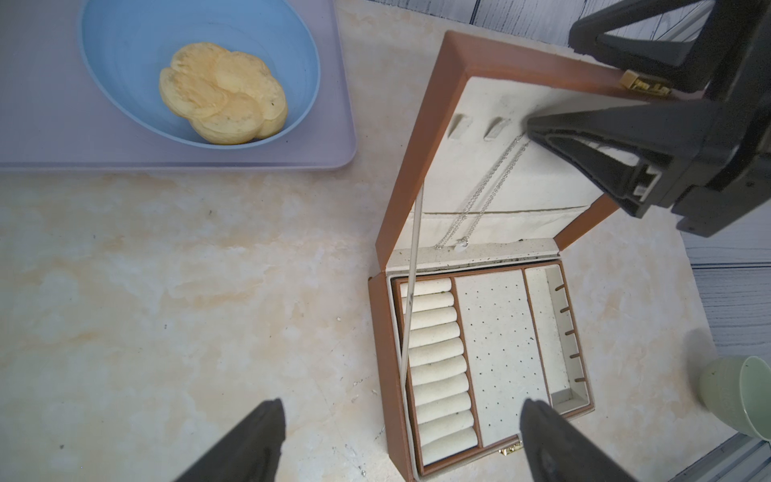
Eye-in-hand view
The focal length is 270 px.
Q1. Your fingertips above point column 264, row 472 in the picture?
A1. Yes.

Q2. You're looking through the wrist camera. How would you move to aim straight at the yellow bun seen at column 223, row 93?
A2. The offset is 15.5cm to the left and 10.0cm up.

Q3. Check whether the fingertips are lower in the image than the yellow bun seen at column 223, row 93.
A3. Yes.

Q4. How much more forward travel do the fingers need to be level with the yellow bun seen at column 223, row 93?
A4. It's 21.8cm.

